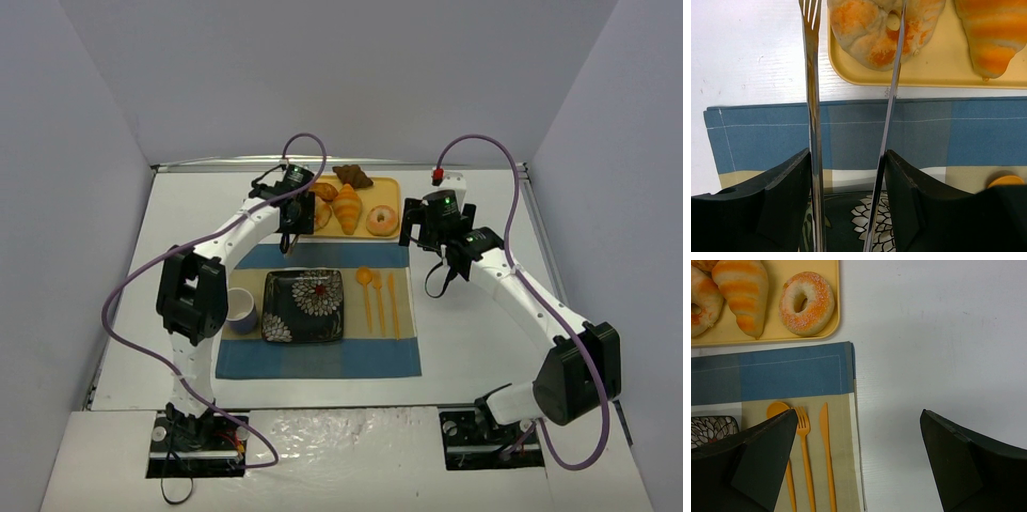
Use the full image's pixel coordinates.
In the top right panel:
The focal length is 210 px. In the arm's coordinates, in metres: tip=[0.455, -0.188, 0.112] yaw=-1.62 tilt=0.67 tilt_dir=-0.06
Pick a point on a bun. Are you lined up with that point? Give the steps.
Bun: at (864, 29)
Where the gripper would land if lowered vertically: (851, 127)
Error right in the image ≈ 0.012 m
Error up in the image ≈ 0.095 m
Image right, in the arm's axes = (cos(yaw), sin(yaw)) = (cos(-1.62), sin(-1.62)) = (-0.049, -0.999)
Image up, in the arm's axes = (-sin(yaw), cos(yaw)) = (0.999, -0.049)
Move = error right · image right + error up · image up = 0.012 · (-0.049, -0.999) + 0.095 · (0.999, -0.049) = (0.094, -0.017) m
Target = tip + move = (0.455, -0.188) + (0.094, -0.017) = (0.549, -0.205) m
Length of the move = √(0.094² + (-0.017)²) = 0.096 m
Lined up (within 0.02 m)? 0.096 ≥ 0.02, so no
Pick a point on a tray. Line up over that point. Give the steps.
Tray: at (938, 69)
Where the gripper would land if lowered vertically: (851, 127)
Error right in the image ≈ 0.092 m
Error up in the image ≈ 0.065 m
Image right, in the arm's axes = (cos(yaw), sin(yaw)) = (cos(-1.62), sin(-1.62)) = (-0.049, -0.999)
Image up, in the arm's axes = (-sin(yaw), cos(yaw)) = (0.999, -0.049)
Move = error right · image right + error up · image up = 0.092 · (-0.049, -0.999) + 0.065 · (0.999, -0.049) = (0.060, -0.095) m
Target = tip + move = (0.455, -0.188) + (0.060, -0.095) = (0.515, -0.283) m
Length of the move = √(0.060² + (-0.095)²) = 0.112 m
Lined up already (within 0.02 m)? 0.112 ≥ 0.02, so no
